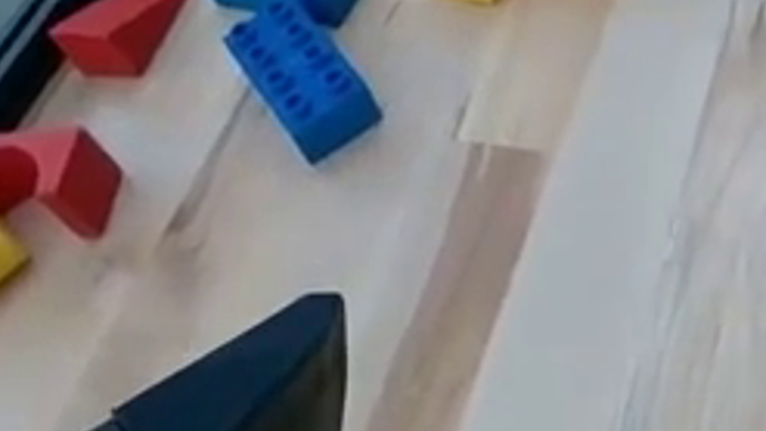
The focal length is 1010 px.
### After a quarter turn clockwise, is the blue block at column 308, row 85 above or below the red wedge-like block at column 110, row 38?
Below

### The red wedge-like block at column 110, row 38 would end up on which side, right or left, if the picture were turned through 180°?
Right

